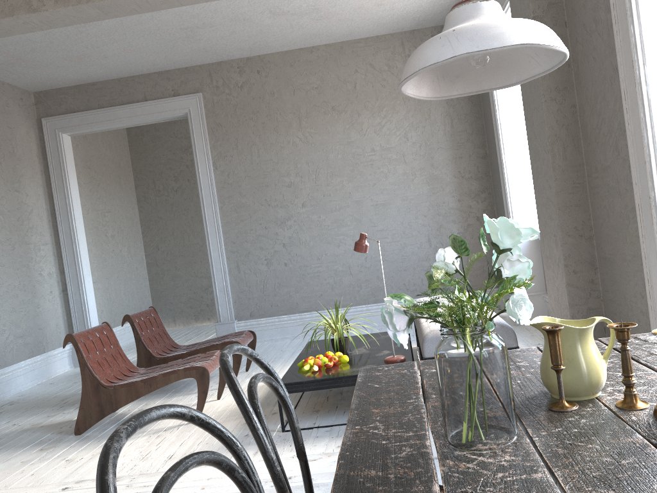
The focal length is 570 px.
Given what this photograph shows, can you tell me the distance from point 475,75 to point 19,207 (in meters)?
6.18

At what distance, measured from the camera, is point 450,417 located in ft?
3.33

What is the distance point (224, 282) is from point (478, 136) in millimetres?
3359

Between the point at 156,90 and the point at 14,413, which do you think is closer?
the point at 14,413

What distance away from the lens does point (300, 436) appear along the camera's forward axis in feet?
4.90

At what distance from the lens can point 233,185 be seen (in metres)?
6.60

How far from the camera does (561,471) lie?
889 mm

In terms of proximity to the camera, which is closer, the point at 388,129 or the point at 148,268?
the point at 388,129

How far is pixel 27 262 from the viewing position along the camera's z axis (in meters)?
6.22

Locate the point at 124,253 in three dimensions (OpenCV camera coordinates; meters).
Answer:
(-3.40, 0.11, 8.44)

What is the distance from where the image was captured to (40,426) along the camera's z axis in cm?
433

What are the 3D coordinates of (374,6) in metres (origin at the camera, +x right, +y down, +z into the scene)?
(0.21, -2.35, 5.56)

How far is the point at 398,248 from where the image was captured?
6492 mm

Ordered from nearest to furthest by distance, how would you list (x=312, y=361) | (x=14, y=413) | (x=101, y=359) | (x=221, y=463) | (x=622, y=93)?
(x=221, y=463)
(x=622, y=93)
(x=312, y=361)
(x=101, y=359)
(x=14, y=413)

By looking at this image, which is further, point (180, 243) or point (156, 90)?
point (180, 243)

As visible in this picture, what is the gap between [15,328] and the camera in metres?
5.87

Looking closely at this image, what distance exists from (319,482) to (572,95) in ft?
8.41

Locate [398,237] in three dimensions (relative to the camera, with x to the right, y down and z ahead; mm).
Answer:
(515, -99, 6491)

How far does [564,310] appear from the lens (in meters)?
3.51

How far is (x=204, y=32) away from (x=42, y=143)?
2634 millimetres

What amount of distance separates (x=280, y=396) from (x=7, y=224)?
18.7ft

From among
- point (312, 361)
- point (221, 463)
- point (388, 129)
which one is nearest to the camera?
point (221, 463)

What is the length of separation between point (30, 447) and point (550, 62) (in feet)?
13.4
